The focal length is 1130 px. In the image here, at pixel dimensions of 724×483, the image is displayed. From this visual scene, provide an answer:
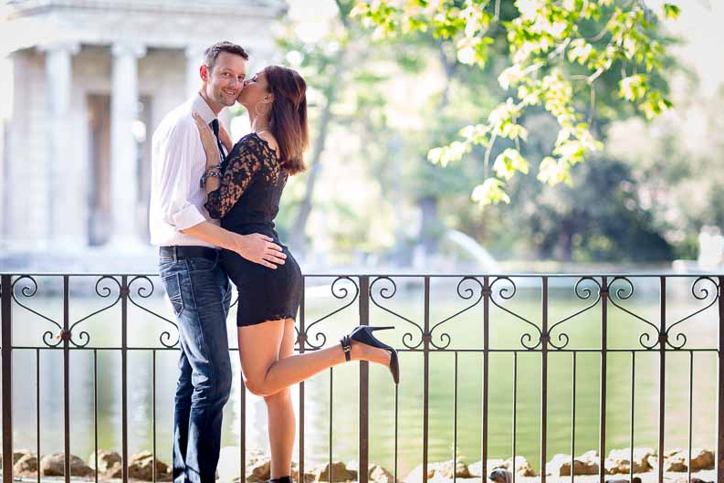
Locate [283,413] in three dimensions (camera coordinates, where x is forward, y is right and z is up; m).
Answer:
(4.69, -0.33, -0.71)

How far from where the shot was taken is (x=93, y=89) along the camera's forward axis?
36.9 metres

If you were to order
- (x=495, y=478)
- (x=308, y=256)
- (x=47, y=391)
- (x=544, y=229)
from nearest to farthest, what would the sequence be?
(x=495, y=478)
(x=47, y=391)
(x=308, y=256)
(x=544, y=229)

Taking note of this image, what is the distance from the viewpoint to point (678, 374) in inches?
537

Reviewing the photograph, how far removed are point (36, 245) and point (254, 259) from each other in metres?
31.3

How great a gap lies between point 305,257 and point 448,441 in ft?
79.5

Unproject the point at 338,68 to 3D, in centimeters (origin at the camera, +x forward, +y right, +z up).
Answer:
(3155, -67, 484)

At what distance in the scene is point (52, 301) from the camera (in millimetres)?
25393

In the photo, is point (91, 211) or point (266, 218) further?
point (91, 211)

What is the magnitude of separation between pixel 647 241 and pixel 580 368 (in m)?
27.4

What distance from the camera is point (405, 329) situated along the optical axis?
1717 centimetres

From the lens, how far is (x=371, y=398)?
11741 mm

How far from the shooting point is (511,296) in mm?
5124

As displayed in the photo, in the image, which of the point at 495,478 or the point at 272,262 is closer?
the point at 272,262

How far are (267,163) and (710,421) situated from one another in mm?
7166

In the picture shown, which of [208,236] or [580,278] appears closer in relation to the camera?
[208,236]

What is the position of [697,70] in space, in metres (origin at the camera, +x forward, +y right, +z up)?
(41.21, 12.15, 6.20)

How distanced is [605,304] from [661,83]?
22366mm

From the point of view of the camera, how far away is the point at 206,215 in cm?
442

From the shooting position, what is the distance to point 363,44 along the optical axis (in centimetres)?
3347

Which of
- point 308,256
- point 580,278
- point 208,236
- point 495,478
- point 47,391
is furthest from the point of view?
point 308,256

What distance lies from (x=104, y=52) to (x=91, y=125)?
7021 mm

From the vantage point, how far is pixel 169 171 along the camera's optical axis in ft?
14.4
